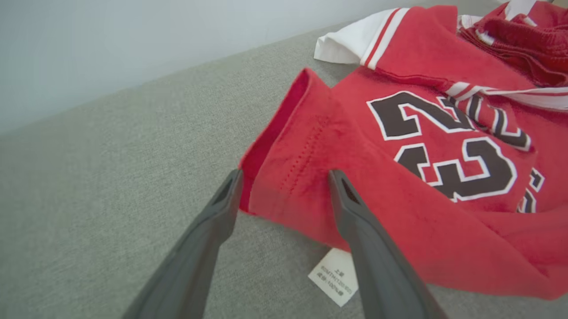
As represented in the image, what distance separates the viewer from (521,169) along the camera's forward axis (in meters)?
0.130

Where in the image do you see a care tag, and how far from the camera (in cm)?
(333, 276), 12.5 cm

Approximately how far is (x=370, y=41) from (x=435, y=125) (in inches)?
3.54

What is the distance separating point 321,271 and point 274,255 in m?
0.029

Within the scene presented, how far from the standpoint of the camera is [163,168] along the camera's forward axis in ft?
0.555

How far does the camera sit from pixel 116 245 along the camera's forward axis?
13.7cm

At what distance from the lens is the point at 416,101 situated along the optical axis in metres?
0.153

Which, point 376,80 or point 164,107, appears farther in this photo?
point 164,107

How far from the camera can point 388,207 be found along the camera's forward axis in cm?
11.5

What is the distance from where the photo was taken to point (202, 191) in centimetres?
15.6

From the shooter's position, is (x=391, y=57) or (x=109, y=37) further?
(x=109, y=37)

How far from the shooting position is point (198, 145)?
0.592 ft

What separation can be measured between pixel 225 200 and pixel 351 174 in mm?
66

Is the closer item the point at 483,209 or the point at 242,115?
the point at 483,209

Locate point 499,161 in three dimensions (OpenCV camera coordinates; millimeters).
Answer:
(140, 5, 134)

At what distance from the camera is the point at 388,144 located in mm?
141

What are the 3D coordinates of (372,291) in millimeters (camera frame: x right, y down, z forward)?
(26, 40, 61)

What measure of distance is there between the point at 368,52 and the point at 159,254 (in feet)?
0.700
